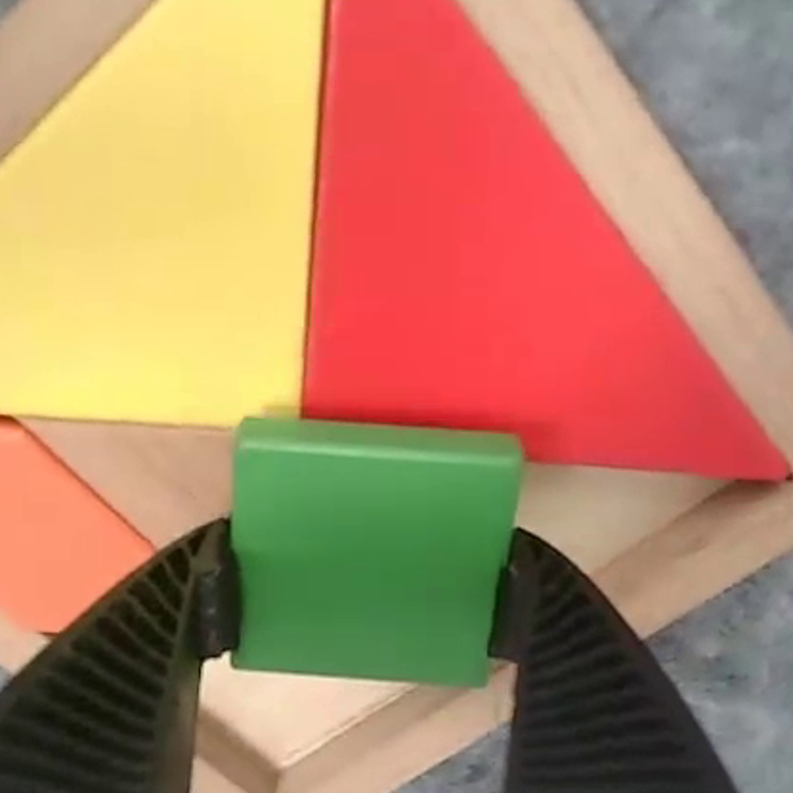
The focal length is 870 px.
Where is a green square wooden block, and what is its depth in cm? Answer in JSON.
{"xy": [373, 543], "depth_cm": 12.6}
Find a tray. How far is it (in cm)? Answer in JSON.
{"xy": [299, 772], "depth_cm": 15.9}
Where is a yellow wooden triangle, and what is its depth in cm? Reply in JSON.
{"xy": [127, 228], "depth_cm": 12.0}
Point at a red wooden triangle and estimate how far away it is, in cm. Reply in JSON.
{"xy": [469, 247], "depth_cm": 11.9}
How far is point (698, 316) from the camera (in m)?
0.118
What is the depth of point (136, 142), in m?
0.115
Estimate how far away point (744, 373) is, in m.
0.121
